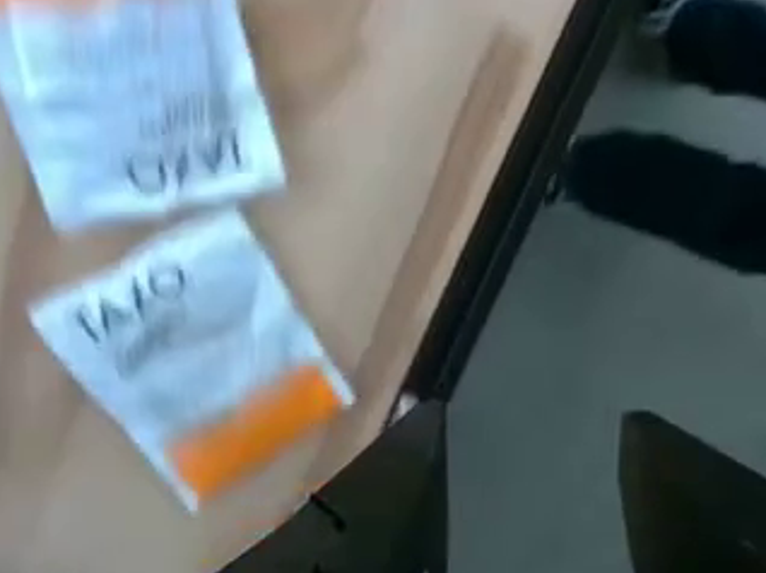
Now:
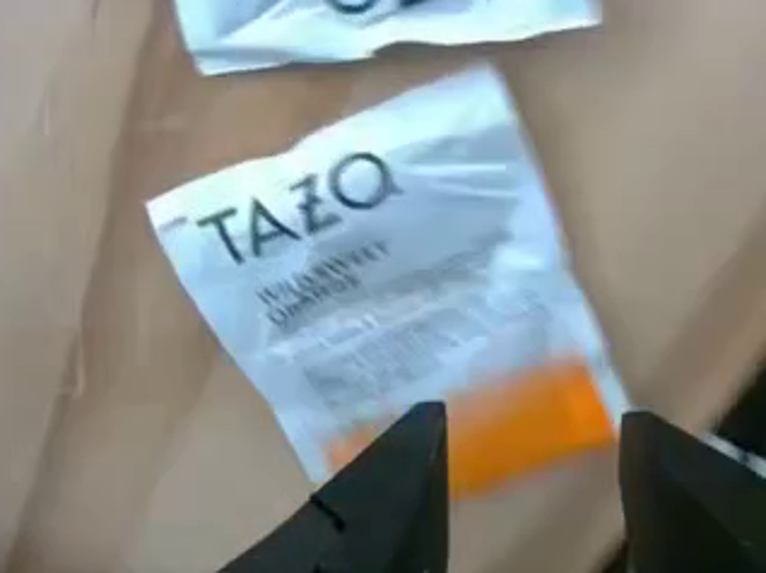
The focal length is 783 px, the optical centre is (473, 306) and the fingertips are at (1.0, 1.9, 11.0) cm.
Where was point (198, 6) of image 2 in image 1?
[57, 200]
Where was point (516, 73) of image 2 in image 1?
[248, 209]
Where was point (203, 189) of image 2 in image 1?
[66, 298]
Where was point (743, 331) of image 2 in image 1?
[408, 330]
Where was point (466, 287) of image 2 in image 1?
[238, 332]
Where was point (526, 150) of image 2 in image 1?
[260, 249]
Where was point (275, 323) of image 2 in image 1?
[122, 372]
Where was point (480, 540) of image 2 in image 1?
[265, 503]
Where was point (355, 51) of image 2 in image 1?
[155, 211]
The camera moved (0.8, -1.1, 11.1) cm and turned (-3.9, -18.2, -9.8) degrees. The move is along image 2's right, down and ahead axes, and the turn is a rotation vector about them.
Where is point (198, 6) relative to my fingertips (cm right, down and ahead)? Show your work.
Match in image 1: (57, 200)
Lens distortion: small
With the camera's turn undone = (57, 200) rotated by (3.9, 18.2, 9.8) degrees = (359, 115)
Disparity in x = 359 - 198 = 161 px
Pixels from centre = 359 - 473 = -114 px
Depth = (focal length × move right - pixels from centre × move ahead) / disparity = (783 × 0.8 - (-114) × 11.1) / 161 = (626.4 - (-1265.4)) / 161 = 1891.8 / 161 = 11.8 cm
Right of the camera = (x - centre x) × depth / focal length = (198 - 473) × 11.8 / 783 = -4.1 cm
Down from the camera = (y - centre y) × depth / focal length = (6 - 306) × 11.8 / 783 = -4.5 cm
From the fingertips = (right, down, depth) - fingertips = (-4.1, -4.5, 11.8) - (1.0, 1.9, 11.0) = (-5.1, -6.4, 0.8) cm
Is that point where the fingertips would close? no
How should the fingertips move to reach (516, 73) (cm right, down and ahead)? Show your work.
Match in image 1: (248, 209)
Lens distortion: small
With the camera's turn undone = (248, 209) rotated by (3.9, 18.2, 9.8) degrees = (524, 143)
Disparity in y = 143 - 73 = 70 px
Pixels from centre = 143 - 306 = -163 px
Depth = (focal length × move down - pixels from centre × move ahead) / disparity = (783 × (-1.1) - (-163) × 11.1) / 70 = (-861.3 - (-1809.3)) / 70 = 948 / 70 = 13.5 cm
Right of the camera = (x - centre x) × depth / focal length = (516 - 473) × 13.5 / 783 = 0.7 cm
Down from the camera = (y - centre y) × depth / focal length = (73 - 306) × 13.5 / 783 = -4.0 cm
From the fingertips = (right, down, depth) - fingertips = (0.7, -4.0, 13.5) - (1.0, 1.9, 11.0) = (-0.3, -5.9, 2.5) cm
Is that point where the fingertips would close? no
